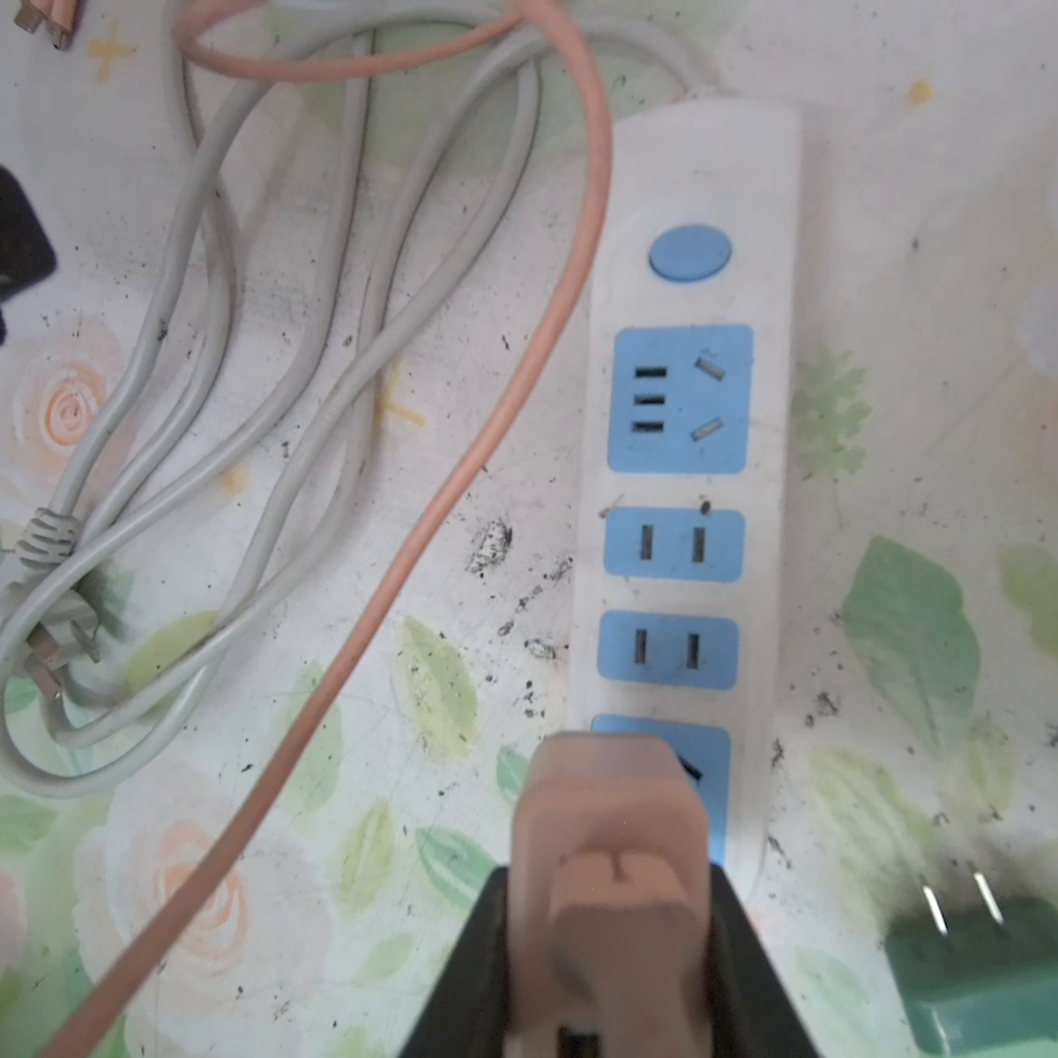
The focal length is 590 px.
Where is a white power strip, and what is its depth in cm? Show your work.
Location: (777, 367)
Opposite edges: (579, 484), (785, 494)
Size in pixels = sqrt((785 - 579)^2 + (494 - 484)^2) = 206 px
Real size ≈ 5.0 cm
Distance from the camera = focal length * real size / size in pixels = 590 * 5.0 / 206 = 14.3 cm
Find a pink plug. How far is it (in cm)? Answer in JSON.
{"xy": [616, 880], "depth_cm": 7.3}
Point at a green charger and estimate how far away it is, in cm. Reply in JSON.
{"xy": [995, 971], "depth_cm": 13.0}
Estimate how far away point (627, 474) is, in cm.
14.7
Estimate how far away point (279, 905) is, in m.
0.20
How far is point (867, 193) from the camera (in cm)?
16.3
